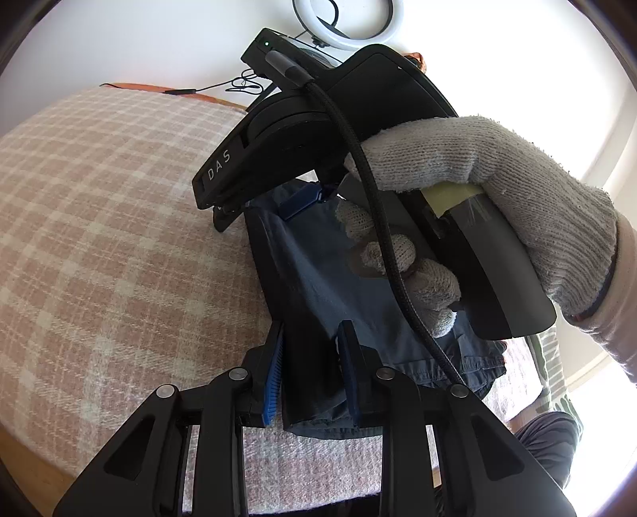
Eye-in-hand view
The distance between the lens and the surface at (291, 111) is 0.078m.
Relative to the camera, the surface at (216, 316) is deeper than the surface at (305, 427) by 0.028m.
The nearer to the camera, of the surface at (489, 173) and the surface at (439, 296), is the surface at (489, 173).
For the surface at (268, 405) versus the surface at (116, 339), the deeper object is the surface at (116, 339).
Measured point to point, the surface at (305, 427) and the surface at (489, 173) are 0.142m apart.
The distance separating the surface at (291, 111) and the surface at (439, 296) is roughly 0.093m.
